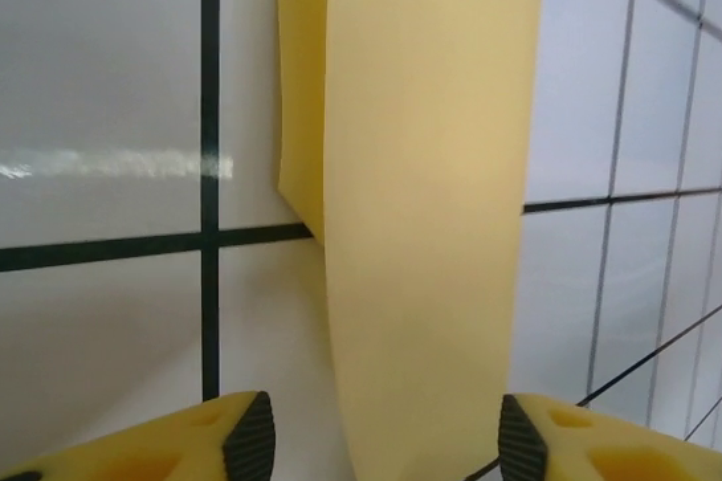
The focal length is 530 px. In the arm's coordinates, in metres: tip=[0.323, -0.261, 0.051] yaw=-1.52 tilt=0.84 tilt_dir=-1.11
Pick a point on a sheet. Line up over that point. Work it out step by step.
Sheet: at (429, 170)
Going straight down, the gripper lands at: (262, 354)
Offset right in the image ≈ 0.053 m
Offset up in the image ≈ 0.040 m
Image right, in the arm's axes = (cos(yaw), sin(yaw)) = (cos(-1.52), sin(-1.52)) = (0.051, -0.999)
Image up, in the arm's axes = (-sin(yaw), cos(yaw)) = (0.999, 0.051)
Move = offset right * image right + offset up * image up = 0.053 * (0.051, -0.999) + 0.040 * (0.999, 0.051) = (0.043, -0.051) m
Goal = tip + move = (0.323, -0.261) + (0.043, -0.051) = (0.366, -0.312) m
Distance to move = sqrt(0.043^2 + (-0.051)^2) = 0.067 m
Lined up before the move (within 0.02 m)? 0.067 >= 0.02, so no
